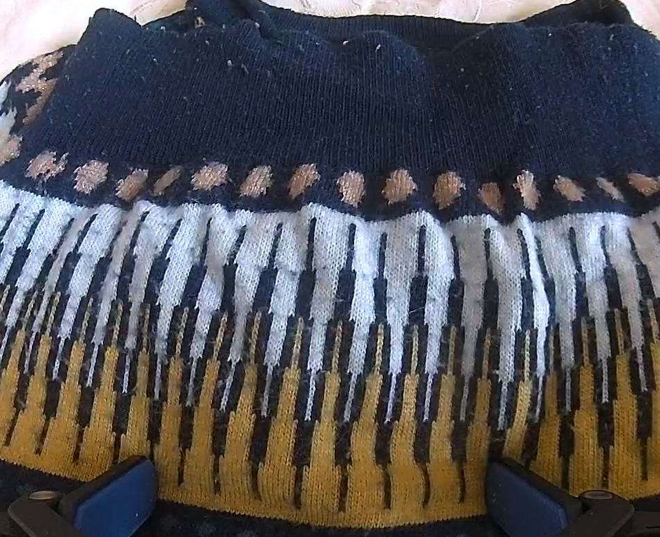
Need to know the nearer one: pixel (237,485) or pixel (168,61).
Pixel (237,485).

Pixel (238,56) — depth?
172 millimeters.

How far from the camera would you say pixel (401,194) is?
151 millimeters.

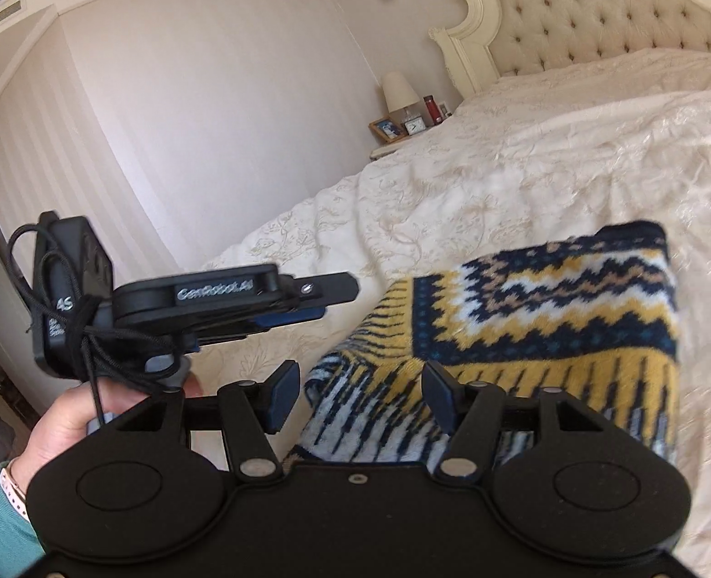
Need to know the nearer one: pixel (259,202) or pixel (343,447).
Pixel (343,447).

Pixel (376,20) — depth?
1643 millimeters.

How far from the camera would you say pixel (263,81) is?
1454 millimeters.

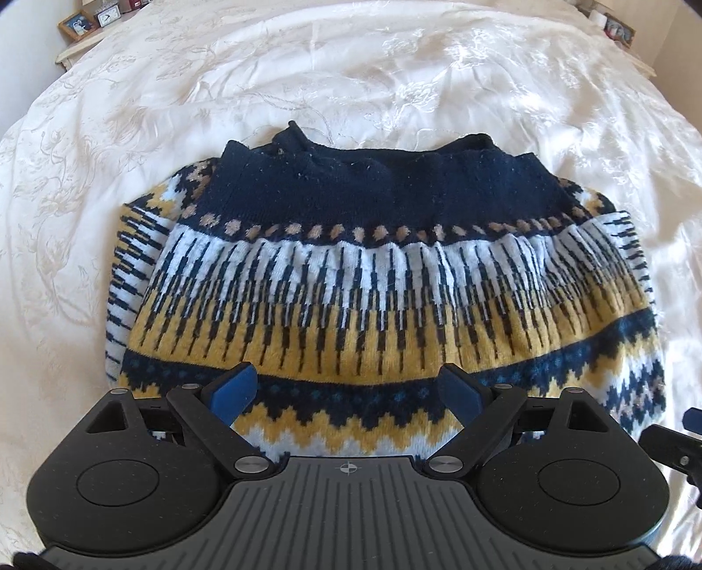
Need to know the nearer one: pixel (258,306) or pixel (256,85).
Pixel (258,306).

Pixel (404,261) — depth?
207 millimeters.

How far from the camera would you say pixel (314,105) is?
283 millimeters.

